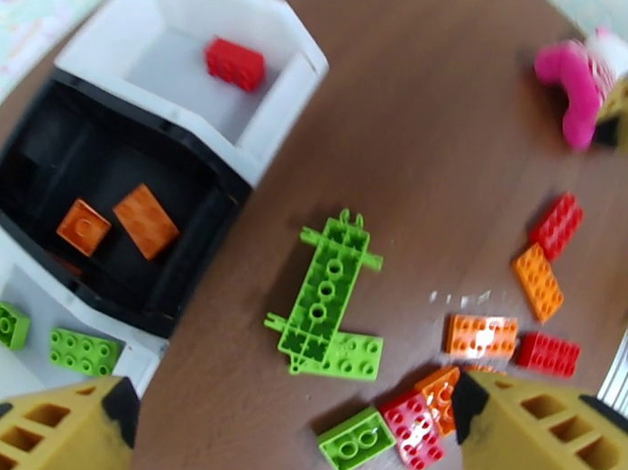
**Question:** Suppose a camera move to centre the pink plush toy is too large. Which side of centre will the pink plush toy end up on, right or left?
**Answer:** left

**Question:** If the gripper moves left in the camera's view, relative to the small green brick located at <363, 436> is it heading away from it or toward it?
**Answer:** away from it

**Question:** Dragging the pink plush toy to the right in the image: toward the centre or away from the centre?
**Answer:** away from the centre

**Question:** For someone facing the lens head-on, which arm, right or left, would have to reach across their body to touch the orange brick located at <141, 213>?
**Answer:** left

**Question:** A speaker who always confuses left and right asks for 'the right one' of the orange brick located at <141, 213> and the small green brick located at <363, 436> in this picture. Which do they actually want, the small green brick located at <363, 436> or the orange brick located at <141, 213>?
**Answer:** the orange brick

